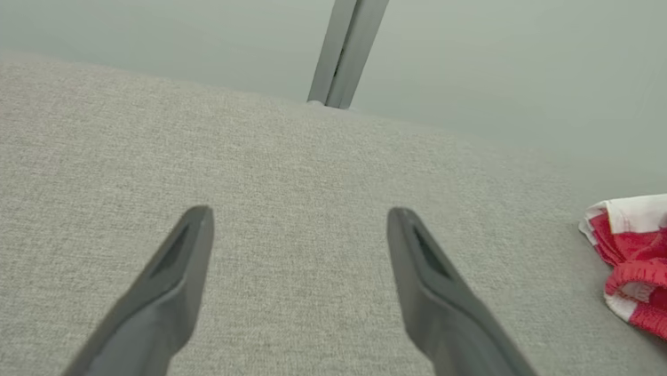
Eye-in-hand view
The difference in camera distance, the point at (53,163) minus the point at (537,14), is -48.2cm.
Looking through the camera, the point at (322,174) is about 29.4cm away.
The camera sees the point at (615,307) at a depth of 27.1cm.
